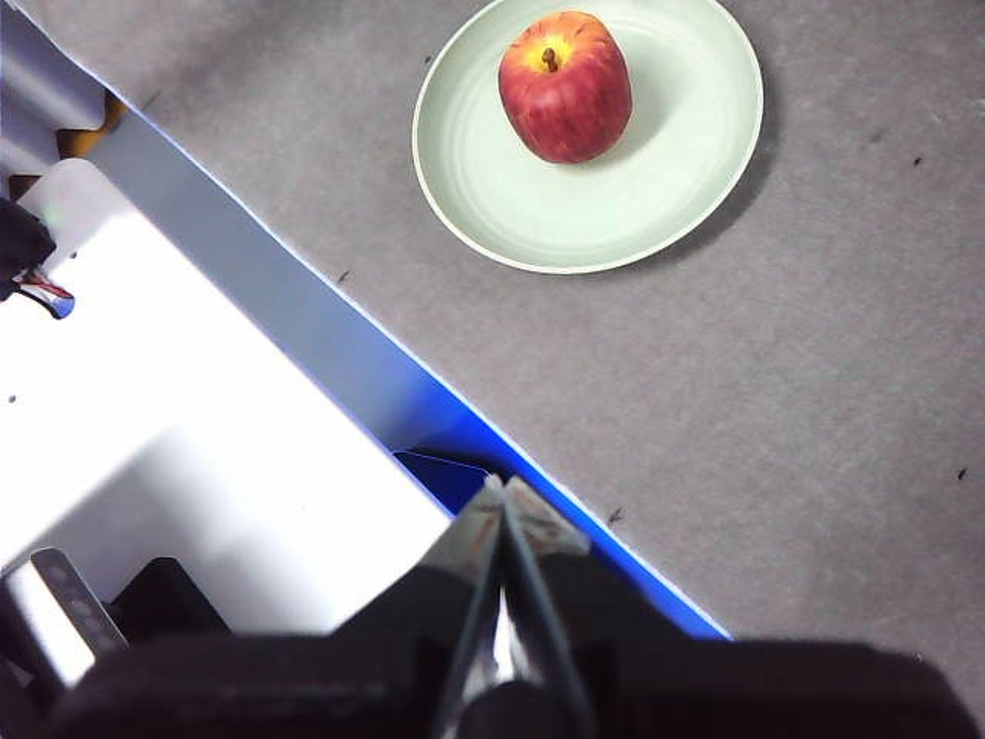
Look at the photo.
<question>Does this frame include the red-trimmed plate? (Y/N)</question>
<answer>N</answer>
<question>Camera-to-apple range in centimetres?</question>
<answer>35.8 centimetres</answer>
